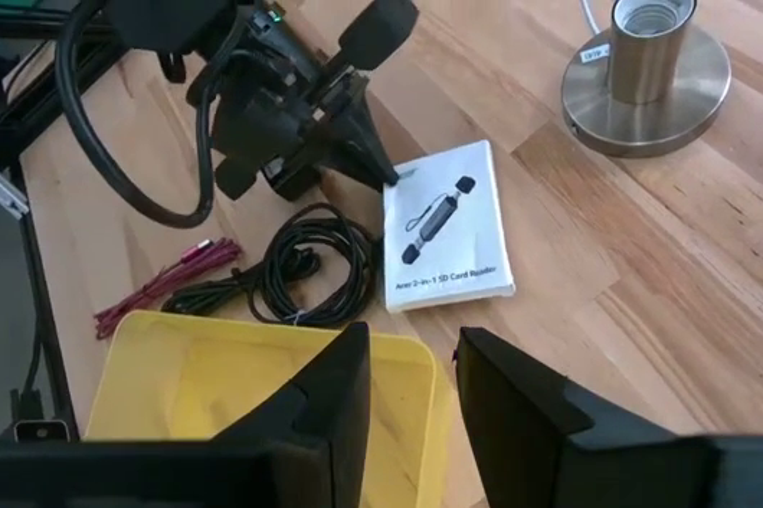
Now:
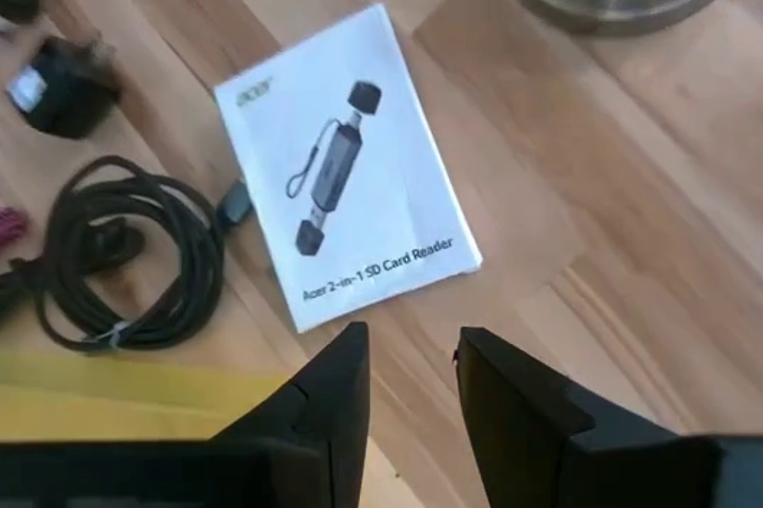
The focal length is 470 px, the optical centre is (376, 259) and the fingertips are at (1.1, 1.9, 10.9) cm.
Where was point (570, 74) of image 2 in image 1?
[607, 176]
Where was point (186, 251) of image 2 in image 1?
[355, 265]
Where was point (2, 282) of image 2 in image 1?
[225, 282]
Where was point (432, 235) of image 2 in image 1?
[484, 263]
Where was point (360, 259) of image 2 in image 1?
[437, 270]
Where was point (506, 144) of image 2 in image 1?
[566, 213]
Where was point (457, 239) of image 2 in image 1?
[499, 268]
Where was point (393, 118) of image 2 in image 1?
[478, 196]
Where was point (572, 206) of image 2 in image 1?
[610, 251]
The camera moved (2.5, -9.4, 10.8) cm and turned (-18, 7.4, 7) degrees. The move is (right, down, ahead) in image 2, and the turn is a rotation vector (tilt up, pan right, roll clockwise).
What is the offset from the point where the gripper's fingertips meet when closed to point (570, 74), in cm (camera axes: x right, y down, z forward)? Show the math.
In image 1: (607, 176)
Lens distortion: small
Corrected for the turn = (607, 176) rotated by (18, -7.4, -7) degrees = (536, -8)
Disparity in y = -8 - 74 = -82 px
Pixels from centre = -8 - 259 = -267 px
Depth = (focal length * move down - pixels from centre * move ahead) / disparity = (470 * (-9.4) - (-267) * 10.8) / (-82) = (-4418 - (-2883.6)) / (-82) = -1534.4 / (-82) = 18.7 cm
Right of the camera = (x - centre x) * depth / focal length = (570 - 376) * 18.7 / 470 = 7.7 cm
Down from the camera = (y - centre y) * depth / focal length = (74 - 259) * 18.7 / 470 = -7.4 cm
Offset = (right, down, depth) - fingertips = (7.7, -7.4, 18.7) - (1.1, 1.9, 10.9) = (6.6, -9.3, 7.8) cm
Between the fingers? no
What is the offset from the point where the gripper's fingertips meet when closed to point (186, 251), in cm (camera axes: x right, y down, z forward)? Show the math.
In image 1: (355, 265)
Lens distortion: small
Corrected for the turn = (355, 265) rotated by (18, -7.4, -7) degrees = (282, 119)
Disparity in y = 119 - 251 = -132 px
Pixels from centre = 119 - 259 = -140 px
Depth = (focal length * move down - pixels from centre * move ahead) / disparity = (470 * (-9.4) - (-140) * 10.8) / (-132) = (-4418 - (-1512)) / (-132) = -2906 / (-132) = 22.0 cm
Right of the camera = (x - centre x) * depth / focal length = (186 - 376) * 22.0 / 470 = -8.9 cm
Down from the camera = (y - centre y) * depth / focal length = (251 - 259) * 22.0 / 470 = -0.4 cm
Offset = (right, down, depth) - fingertips = (-8.9, -0.4, 22.0) - (1.1, 1.9, 10.9) = (-10.0, -2.3, 11.1) cm
Between the fingers? no
